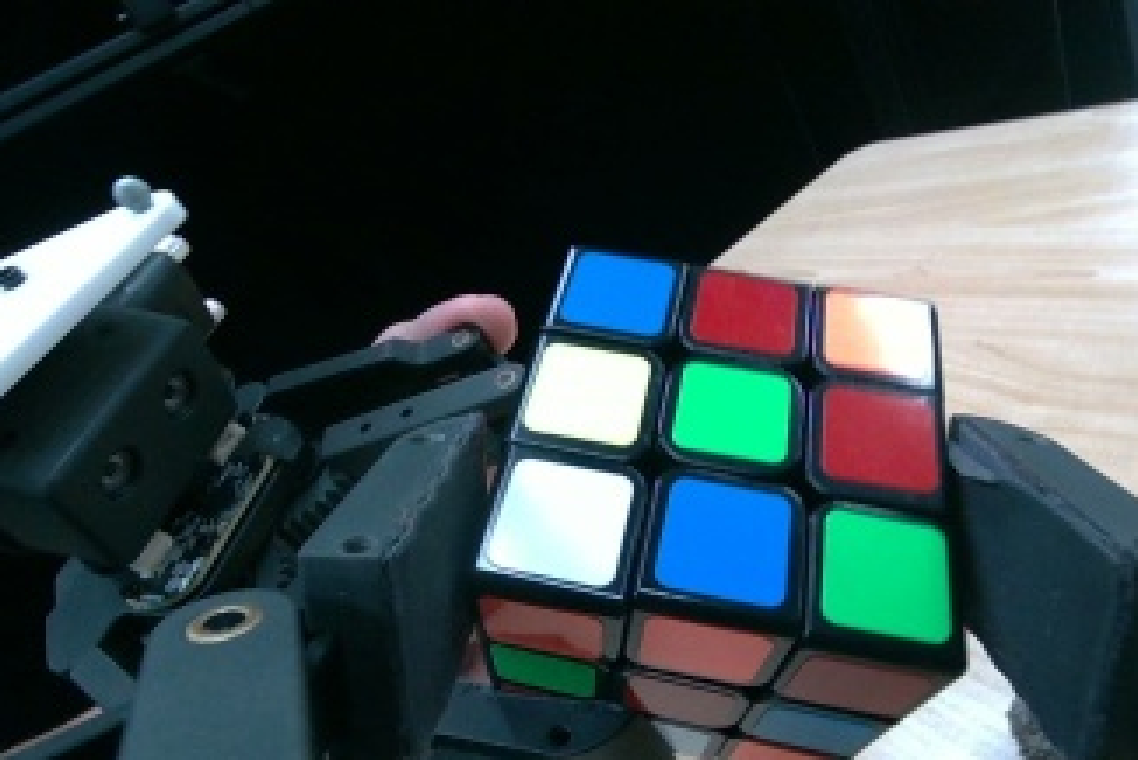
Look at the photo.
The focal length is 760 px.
How long is it, the cube?
[1] 8 centimeters [2] 11 centimeters [3] 17 centimeters
1
Grasp planning: width of the cube?
[1] 10 centimeters [2] 4 centimeters [3] 5 centimeters [4] 7 centimeters
3
From the camera, how far is the cube?
[1] 5 centimeters [2] 9 centimeters
2
